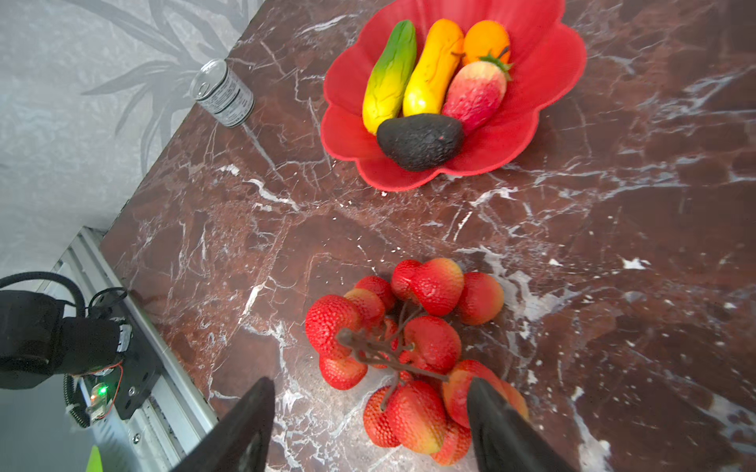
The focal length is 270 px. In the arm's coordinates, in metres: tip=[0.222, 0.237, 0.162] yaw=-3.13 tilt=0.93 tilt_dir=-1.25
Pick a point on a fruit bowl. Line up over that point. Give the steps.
Fruit bowl: at (547, 58)
Where the gripper would land: (417, 375)
Gap right in the image ≈ 0.133 m
Gap up in the image ≈ 0.241 m
Image right, in the arm's axes = (cos(yaw), sin(yaw)) = (cos(-3.13), sin(-3.13)) = (-1.000, -0.012)
Image up, in the arm's axes = (-sin(yaw), cos(yaw)) = (0.012, -1.000)
Move = gap right * image right + gap up * image up = 0.133 * (-1.000, -0.012) + 0.241 * (0.012, -1.000) = (-0.130, -0.243) m
Target = tip + move = (0.222, 0.237) + (-0.130, -0.243) = (0.092, -0.006) m
Length of the move = sqrt((-0.130)^2 + (-0.243)^2) = 0.276 m
Already lined up (within 0.02 m)? 0.276 >= 0.02, so no
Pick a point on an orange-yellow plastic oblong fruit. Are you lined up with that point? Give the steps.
Orange-yellow plastic oblong fruit: at (434, 69)
Where the gripper would land: (417, 375)
Gap right in the image ≈ 0.036 m
Gap up in the image ≈ 0.270 m
Image right, in the arm's axes = (cos(yaw), sin(yaw)) = (cos(-3.13), sin(-3.13)) = (-1.000, -0.012)
Image up, in the arm's axes = (-sin(yaw), cos(yaw)) = (0.012, -1.000)
Move = gap right * image right + gap up * image up = 0.036 * (-1.000, -0.012) + 0.270 * (0.012, -1.000) = (-0.033, -0.270) m
Target = tip + move = (0.222, 0.237) + (-0.033, -0.270) = (0.189, -0.033) m
Length of the move = sqrt((-0.033)^2 + (-0.270)^2) = 0.272 m
Lined up (within 0.02 m)? 0.272 >= 0.02, so no
